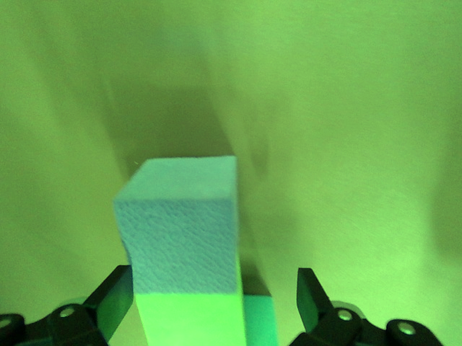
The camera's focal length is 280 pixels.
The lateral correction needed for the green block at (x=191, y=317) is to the left.
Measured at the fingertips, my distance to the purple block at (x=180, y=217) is 2 inches.
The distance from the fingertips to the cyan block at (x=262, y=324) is 4 inches.
